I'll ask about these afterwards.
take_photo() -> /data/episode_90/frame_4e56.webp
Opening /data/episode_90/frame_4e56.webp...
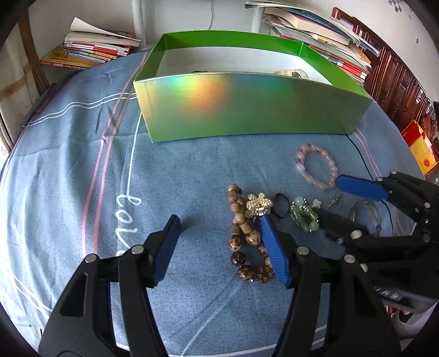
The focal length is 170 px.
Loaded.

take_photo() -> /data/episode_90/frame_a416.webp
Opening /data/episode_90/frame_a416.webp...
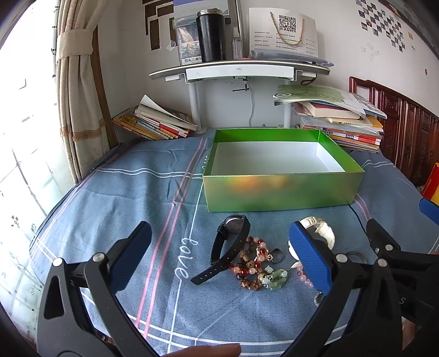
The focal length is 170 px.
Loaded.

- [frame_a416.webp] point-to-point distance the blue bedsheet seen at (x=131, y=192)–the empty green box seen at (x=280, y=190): 0.303 m
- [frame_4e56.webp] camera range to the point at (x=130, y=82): 0.239 m
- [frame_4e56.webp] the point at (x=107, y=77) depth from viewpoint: 0.258 m
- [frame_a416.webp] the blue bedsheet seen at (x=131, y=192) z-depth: 0.341 m
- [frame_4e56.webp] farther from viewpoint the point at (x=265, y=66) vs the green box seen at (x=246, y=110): The point at (x=265, y=66)
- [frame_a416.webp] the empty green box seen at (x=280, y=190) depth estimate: 0.239 m
